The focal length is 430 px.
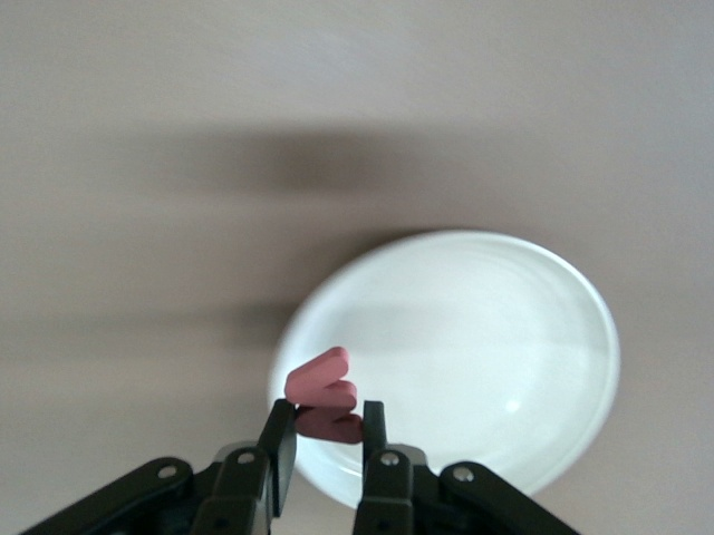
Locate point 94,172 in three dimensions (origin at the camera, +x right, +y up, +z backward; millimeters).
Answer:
(-133, 49, -214)

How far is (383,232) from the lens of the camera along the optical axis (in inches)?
9.19

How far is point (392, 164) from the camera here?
22.1cm

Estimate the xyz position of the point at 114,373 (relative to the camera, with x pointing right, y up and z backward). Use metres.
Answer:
(-0.147, -0.063, -0.256)

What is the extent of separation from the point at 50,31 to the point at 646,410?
40.1cm

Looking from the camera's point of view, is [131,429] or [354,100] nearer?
[354,100]

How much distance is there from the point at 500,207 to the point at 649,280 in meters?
0.106

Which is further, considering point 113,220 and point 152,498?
point 113,220

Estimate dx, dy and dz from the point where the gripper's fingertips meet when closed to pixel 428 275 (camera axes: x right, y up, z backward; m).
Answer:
(0.049, 0.056, -0.074)

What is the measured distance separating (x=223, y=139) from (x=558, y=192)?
0.578 feet

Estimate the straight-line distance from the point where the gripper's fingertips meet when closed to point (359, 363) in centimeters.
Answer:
9.2

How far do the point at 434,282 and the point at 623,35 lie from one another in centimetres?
15.1

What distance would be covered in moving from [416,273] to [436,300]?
2.1 centimetres

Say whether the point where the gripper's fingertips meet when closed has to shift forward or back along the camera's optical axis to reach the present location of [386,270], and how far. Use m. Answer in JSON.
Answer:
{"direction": "forward", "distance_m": 0.070}

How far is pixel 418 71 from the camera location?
0.206 metres

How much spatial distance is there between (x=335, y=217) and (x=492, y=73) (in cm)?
10.5

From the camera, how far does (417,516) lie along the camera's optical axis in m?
0.105

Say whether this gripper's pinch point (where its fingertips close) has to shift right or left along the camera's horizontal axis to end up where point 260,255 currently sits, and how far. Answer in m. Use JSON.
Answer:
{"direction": "left", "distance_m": 0.043}

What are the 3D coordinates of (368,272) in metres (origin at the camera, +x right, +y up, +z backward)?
(0.005, -0.002, -0.231)

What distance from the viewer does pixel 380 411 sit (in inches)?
5.77

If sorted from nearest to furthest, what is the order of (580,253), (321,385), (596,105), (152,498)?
(152,498)
(321,385)
(596,105)
(580,253)

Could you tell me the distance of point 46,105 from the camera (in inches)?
7.94

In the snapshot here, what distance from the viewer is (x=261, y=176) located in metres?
0.219

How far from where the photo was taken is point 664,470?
0.311 m

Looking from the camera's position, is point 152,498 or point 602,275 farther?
point 602,275

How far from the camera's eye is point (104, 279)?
23.4 cm

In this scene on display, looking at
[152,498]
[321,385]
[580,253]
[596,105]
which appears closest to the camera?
[152,498]
